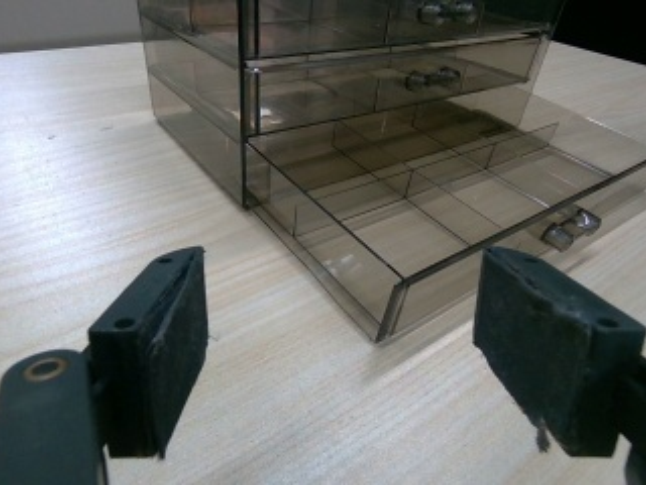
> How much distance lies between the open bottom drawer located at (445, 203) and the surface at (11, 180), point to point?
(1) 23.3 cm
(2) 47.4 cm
(1) 23.3 cm
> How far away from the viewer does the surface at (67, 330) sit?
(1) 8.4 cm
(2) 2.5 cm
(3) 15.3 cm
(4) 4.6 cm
(3) 15.3 cm
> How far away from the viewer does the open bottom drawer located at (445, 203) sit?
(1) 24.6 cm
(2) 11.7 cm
(1) 24.6 cm
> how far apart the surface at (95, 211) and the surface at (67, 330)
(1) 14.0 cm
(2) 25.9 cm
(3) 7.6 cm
(3) 7.6 cm
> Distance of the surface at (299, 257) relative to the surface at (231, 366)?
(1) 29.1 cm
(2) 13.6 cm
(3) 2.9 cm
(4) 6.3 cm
(4) 6.3 cm
